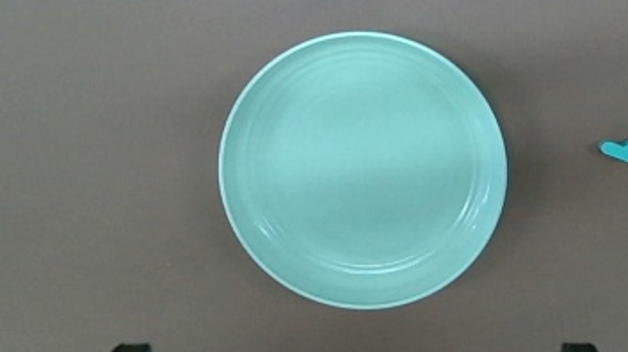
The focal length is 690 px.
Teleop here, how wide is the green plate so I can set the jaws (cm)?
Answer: 19.7 centimeters.
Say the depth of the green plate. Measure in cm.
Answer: 49.3 centimeters.
